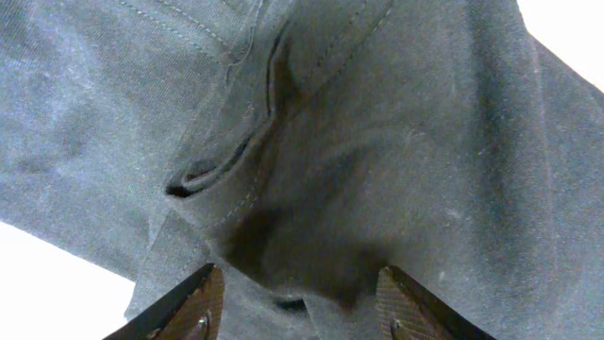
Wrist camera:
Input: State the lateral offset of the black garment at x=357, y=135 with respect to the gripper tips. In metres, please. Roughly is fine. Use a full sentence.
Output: The lateral move that lines the hand up with the black garment at x=357, y=135 is 0.02 metres right.
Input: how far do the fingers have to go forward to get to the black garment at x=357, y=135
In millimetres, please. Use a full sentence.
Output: In the gripper's forward direction, the gap from the tips to the black garment at x=357, y=135 measures 26 millimetres.
